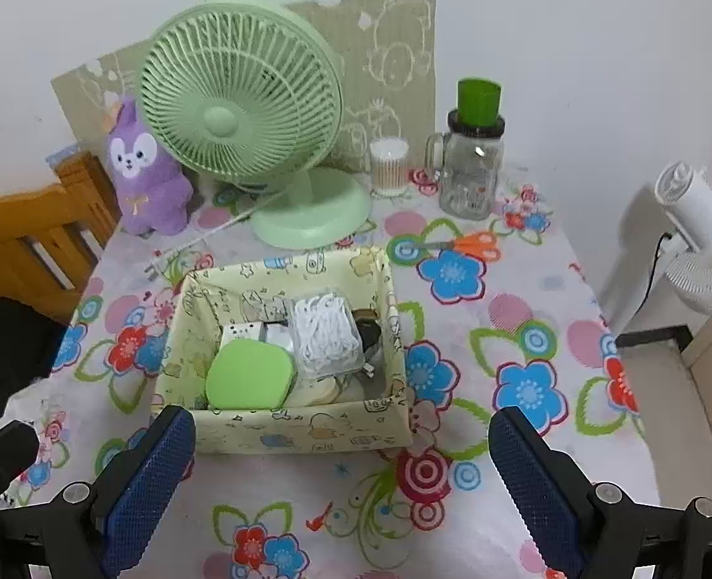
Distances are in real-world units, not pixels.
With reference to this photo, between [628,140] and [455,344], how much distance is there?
0.55 metres

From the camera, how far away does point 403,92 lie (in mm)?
519

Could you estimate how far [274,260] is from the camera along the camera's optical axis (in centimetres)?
35.7

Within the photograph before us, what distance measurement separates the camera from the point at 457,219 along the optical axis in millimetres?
521

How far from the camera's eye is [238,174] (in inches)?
15.36

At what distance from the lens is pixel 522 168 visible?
0.60 metres

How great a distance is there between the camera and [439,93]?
0.52 meters

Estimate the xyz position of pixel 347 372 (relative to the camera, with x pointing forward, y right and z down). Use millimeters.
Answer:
(330, -7, 71)

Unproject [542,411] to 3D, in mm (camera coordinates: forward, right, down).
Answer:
(335, 182, 116)

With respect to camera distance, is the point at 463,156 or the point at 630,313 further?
the point at 630,313

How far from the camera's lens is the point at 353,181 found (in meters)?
0.56

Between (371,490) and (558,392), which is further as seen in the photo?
(558,392)

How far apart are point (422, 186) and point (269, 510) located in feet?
1.58

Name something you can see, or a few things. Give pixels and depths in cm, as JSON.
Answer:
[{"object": "box", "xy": [280, 428], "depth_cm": 27.0}]

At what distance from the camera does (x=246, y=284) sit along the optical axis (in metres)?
0.36

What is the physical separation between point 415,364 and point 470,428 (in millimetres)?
86

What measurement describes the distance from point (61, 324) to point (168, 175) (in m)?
0.66

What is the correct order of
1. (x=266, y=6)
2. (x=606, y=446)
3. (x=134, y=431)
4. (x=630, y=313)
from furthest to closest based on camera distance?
(x=630, y=313), (x=134, y=431), (x=606, y=446), (x=266, y=6)
